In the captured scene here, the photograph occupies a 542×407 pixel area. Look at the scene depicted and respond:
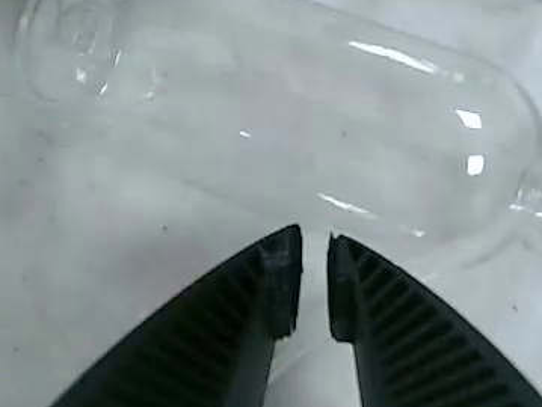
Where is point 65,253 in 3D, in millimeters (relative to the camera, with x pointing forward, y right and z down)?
(157, -45, 11)

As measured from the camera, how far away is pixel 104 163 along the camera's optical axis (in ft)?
0.529

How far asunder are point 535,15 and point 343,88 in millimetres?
50

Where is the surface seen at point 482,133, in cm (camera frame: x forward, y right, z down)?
(15.2, 4.8, -1.6)

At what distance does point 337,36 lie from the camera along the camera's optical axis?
0.528 feet

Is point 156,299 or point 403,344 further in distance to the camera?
point 156,299

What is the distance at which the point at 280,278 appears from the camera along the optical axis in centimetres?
12.0

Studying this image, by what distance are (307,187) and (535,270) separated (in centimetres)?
5.4

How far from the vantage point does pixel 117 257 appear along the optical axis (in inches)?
6.14

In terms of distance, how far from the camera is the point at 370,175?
0.153 m

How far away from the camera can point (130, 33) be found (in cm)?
16.5

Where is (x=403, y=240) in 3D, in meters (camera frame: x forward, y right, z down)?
(0.151, 0.030, 0.008)

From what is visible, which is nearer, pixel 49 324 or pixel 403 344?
pixel 403 344

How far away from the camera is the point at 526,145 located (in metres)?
0.150

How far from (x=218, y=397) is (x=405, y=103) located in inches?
3.44

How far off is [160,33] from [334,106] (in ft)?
0.148

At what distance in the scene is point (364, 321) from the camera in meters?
0.111

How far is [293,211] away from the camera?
0.154 metres

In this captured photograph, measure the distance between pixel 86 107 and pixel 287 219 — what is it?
0.176 feet

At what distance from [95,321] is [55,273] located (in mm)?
14

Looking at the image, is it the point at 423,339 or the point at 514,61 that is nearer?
the point at 423,339
